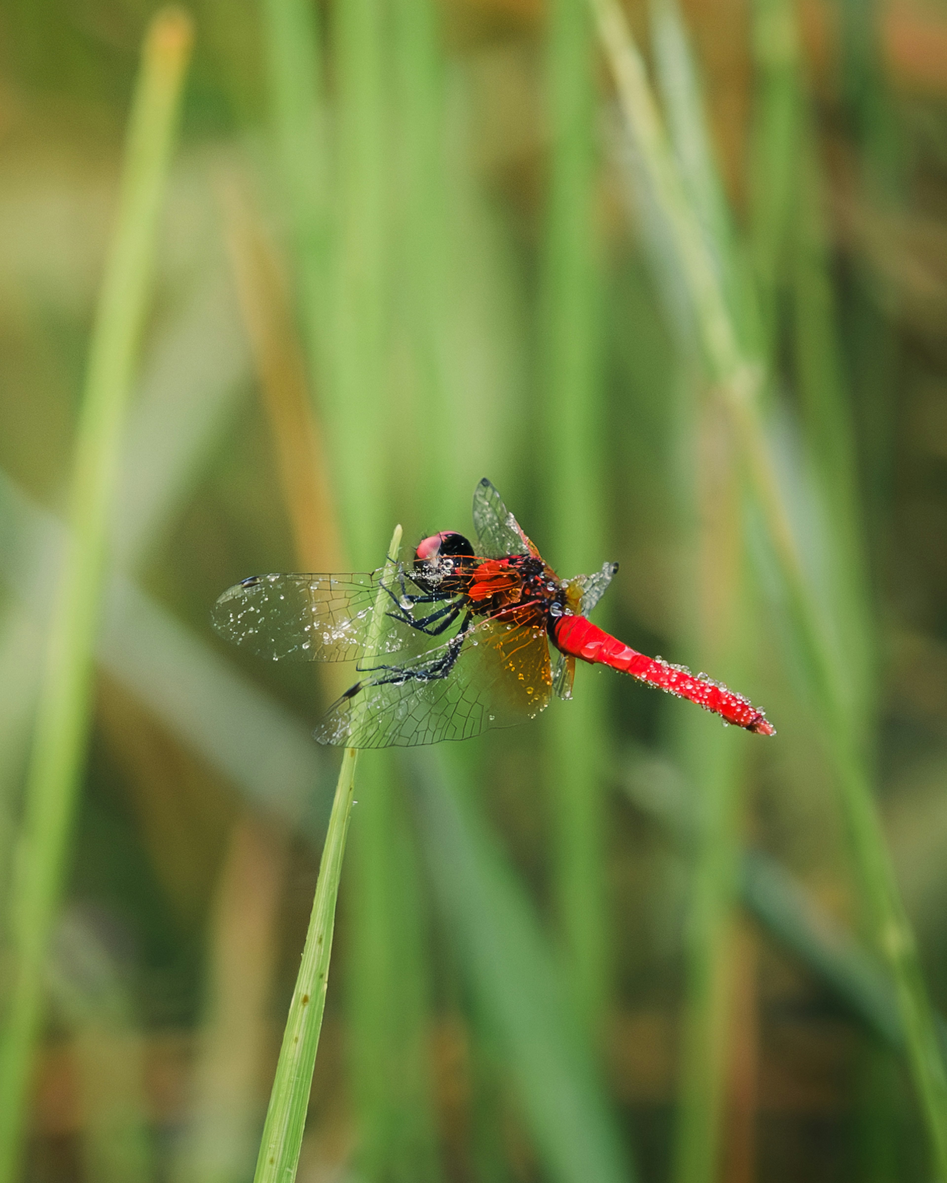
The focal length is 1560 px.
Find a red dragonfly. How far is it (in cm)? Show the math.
Location: (450, 639)
Edges: (213, 620), (762, 715)
Apparent size = √((762 − 213)² + (715 − 620)²) = 557 px
Actual size ≈ 2.4 cm
Distance = focal length × actual size / apparent size = 1560 × 2.4 / 557 = 6.7 cm
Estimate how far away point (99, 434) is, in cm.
6.3
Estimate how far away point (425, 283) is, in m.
0.073
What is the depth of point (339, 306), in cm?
6.9
